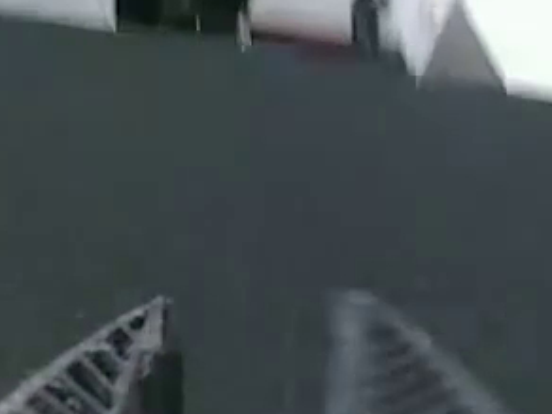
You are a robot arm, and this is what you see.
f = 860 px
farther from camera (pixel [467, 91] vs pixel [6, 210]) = Pixel [467, 91].
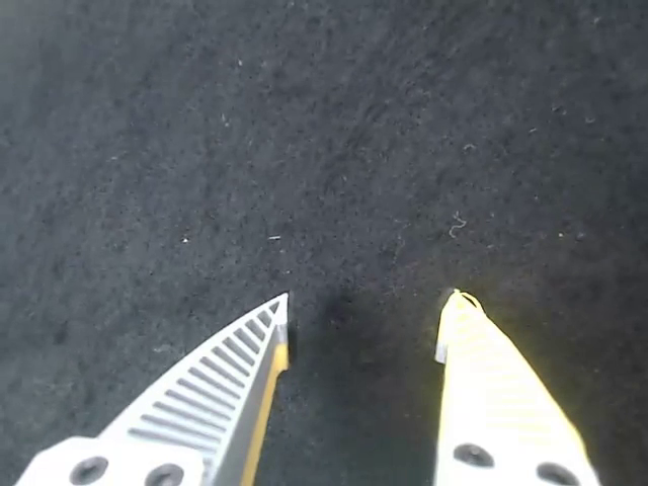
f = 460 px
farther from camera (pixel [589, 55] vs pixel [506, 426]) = Pixel [589, 55].
